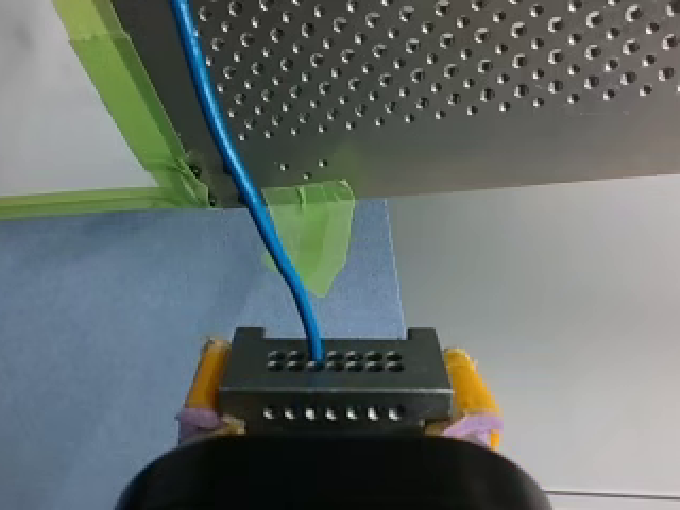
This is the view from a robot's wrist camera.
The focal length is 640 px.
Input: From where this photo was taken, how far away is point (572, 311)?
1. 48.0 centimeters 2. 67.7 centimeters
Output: 2.
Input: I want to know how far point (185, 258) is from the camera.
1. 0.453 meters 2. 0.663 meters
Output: 2.
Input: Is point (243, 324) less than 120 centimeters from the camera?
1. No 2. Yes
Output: 2.
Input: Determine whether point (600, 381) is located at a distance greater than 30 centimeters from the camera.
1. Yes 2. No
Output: 1.
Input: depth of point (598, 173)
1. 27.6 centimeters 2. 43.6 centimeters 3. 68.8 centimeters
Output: 2.
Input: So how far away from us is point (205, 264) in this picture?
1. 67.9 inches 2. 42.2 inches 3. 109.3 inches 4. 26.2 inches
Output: 4.
